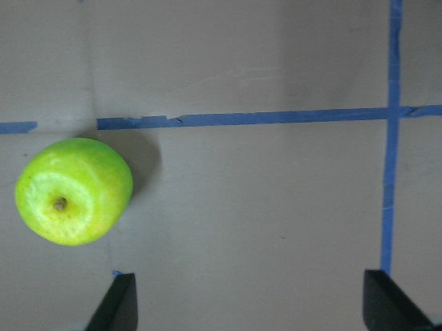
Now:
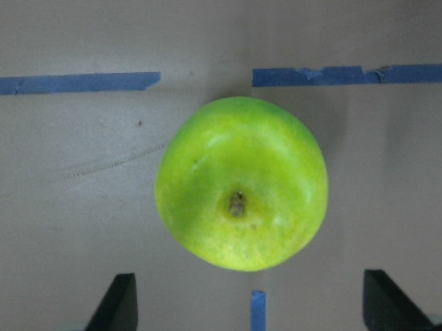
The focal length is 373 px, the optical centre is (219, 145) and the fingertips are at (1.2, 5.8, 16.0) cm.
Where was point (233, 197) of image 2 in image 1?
[57, 199]
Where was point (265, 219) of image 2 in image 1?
[75, 212]
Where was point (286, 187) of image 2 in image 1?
[87, 193]
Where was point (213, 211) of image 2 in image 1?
[45, 208]
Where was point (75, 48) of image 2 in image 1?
out of view
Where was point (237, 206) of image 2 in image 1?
[59, 204]
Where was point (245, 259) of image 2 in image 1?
[65, 236]
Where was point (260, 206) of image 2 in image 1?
[73, 204]
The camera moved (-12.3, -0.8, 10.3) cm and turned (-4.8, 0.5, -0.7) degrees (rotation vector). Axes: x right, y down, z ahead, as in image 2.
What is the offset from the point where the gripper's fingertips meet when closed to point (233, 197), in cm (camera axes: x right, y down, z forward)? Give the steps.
Match in image 1: (57, 199)
Lens distortion: small
With the camera's turn undone = (57, 199) rotated by (4.8, -0.5, 0.7) degrees = (54, 166)
Parallax in x = 54 - 233 = -179 px
Pixels from centre = 54 - 219 = -165 px
Depth = (focal length * move right - pixels from centre * move ahead) / parallax = (373 * (-12.3) - (-165) * 10.3) / (-179) = (-4587.9 - (-1699.5)) / (-179) = -2888.4 / (-179) = 16.1 cm
Right of the camera = (x - centre x) * depth / focal length = (233 - 219) * 16.1 / 373 = 0.6 cm
Down from the camera = (y - centre y) * depth / focal length = (197 - 145) * 16.1 / 373 = 2.2 cm
Offset = (right, down, depth) - fingertips = (0.6, 2.2, 16.1) - (1.2, 5.8, 16.0) = (-0.6, -3.6, 0.1) cm
Between the fingers? no
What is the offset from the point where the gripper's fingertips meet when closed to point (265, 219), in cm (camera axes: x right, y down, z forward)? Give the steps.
Match in image 1: (75, 212)
Lens distortion: small
With the camera's turn undone = (75, 212) rotated by (4.8, -0.5, 0.7) degrees = (72, 179)
Parallax in x = 72 - 265 = -193 px
Pixels from centre = 72 - 219 = -147 px
Depth = (focal length * move right - pixels from centre * move ahead) / parallax = (373 * (-12.3) - (-147) * 10.3) / (-193) = (-4587.9 - (-1514.1)) / (-193) = -3073.8 / (-193) = 15.9 cm
Right of the camera = (x - centre x) * depth / focal length = (265 - 219) * 15.9 / 373 = 2.0 cm
Down from the camera = (y - centre y) * depth / focal length = (219 - 145) * 15.9 / 373 = 3.2 cm
Offset = (right, down, depth) - fingertips = (2.0, 3.2, 15.9) - (1.2, 5.8, 16.0) = (0.8, -2.6, -0.1) cm
Between the fingers? no
